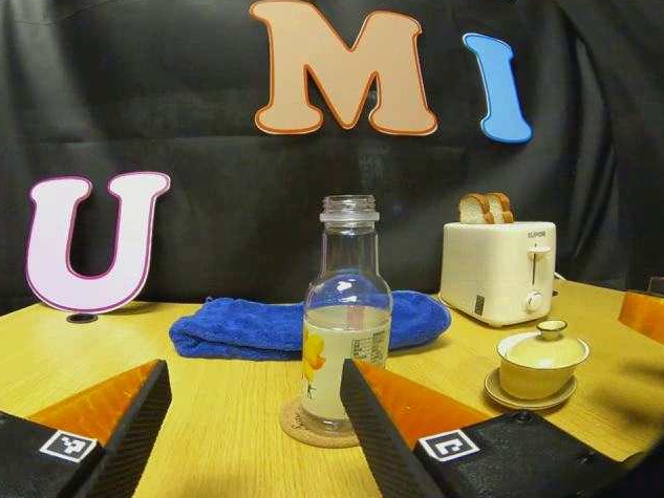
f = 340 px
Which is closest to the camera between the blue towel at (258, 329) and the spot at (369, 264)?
The spot at (369, 264).
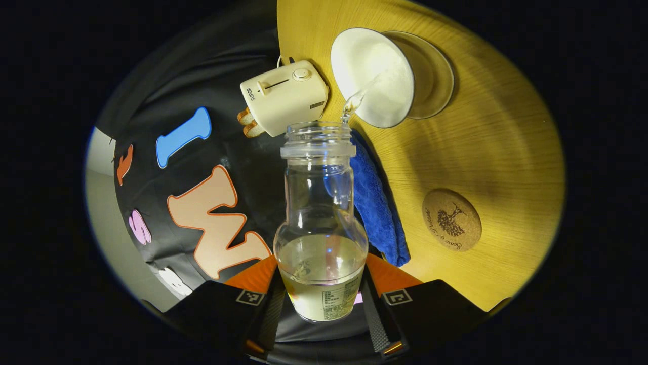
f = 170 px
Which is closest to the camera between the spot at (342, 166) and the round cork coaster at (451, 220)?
The spot at (342, 166).
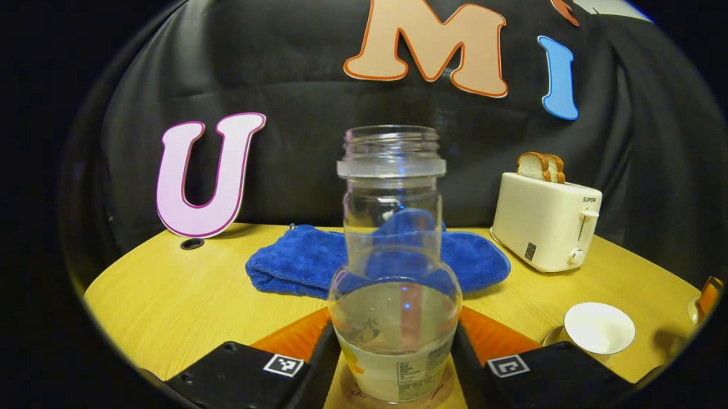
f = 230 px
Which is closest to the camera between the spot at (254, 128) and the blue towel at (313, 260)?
The blue towel at (313, 260).
